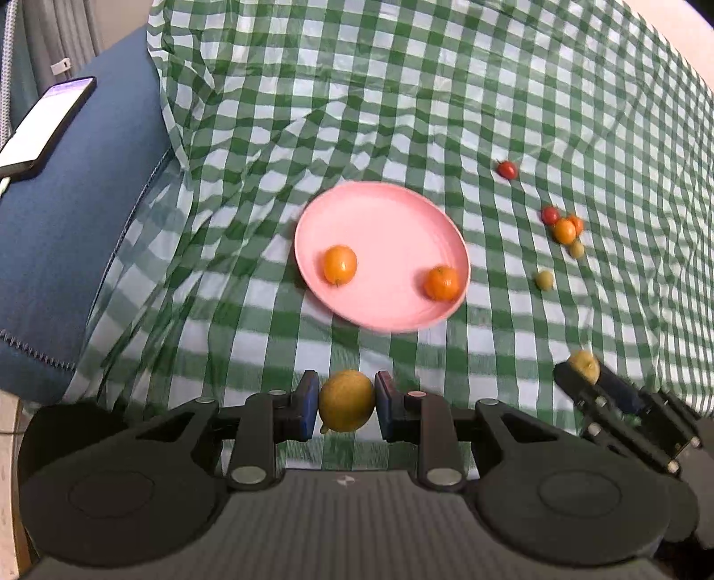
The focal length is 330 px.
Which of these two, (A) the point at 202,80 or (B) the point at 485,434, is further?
(A) the point at 202,80

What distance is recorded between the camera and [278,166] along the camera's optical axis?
1.358 feet

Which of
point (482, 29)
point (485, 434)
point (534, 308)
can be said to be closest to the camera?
point (485, 434)

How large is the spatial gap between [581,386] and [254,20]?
639mm

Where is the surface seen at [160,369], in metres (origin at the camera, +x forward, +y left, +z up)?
(0.269, 0.175, -0.068)

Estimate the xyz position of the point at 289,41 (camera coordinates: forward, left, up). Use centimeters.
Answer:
(42.9, 9.9, 43.1)

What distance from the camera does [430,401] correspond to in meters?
0.097

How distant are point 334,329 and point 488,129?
45.4cm

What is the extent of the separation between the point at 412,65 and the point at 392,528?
63.8 cm

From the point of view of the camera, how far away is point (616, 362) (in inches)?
14.00

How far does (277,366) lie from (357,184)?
0.237 metres

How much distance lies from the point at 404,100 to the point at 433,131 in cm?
8.8

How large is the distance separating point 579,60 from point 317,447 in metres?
0.811

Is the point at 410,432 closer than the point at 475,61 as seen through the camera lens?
Yes

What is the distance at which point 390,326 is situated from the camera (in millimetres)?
323

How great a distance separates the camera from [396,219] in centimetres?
39.9

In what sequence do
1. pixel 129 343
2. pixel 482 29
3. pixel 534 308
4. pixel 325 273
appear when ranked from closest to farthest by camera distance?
pixel 129 343 → pixel 325 273 → pixel 534 308 → pixel 482 29

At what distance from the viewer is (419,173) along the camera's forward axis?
453 mm

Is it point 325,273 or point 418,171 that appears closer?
point 325,273

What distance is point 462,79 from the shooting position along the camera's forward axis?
48.7cm

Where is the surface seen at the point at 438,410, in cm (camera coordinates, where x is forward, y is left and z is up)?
(9.0, -2.6, -3.3)

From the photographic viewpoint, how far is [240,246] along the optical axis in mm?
349

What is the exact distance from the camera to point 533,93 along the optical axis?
0.472m
